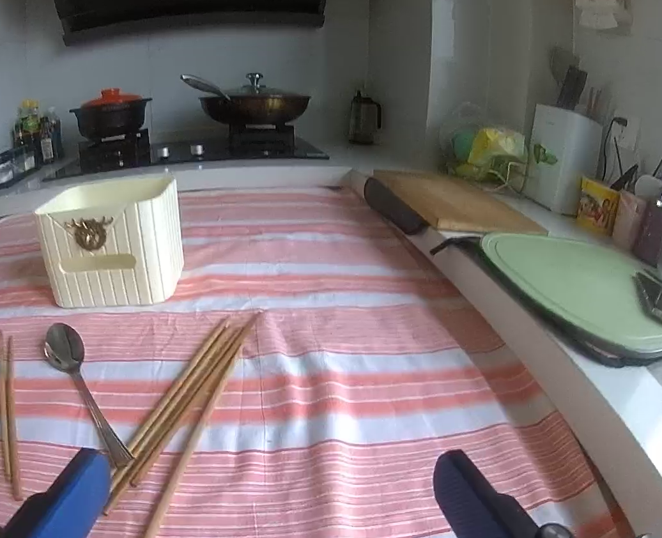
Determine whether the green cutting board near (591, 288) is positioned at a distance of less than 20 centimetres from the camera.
No
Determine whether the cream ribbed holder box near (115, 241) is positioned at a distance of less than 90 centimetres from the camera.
Yes
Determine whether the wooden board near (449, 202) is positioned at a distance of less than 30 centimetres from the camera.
No
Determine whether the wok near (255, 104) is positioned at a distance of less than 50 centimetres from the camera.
No
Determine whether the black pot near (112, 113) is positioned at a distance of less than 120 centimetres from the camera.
Yes
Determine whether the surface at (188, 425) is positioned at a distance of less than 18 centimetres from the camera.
No
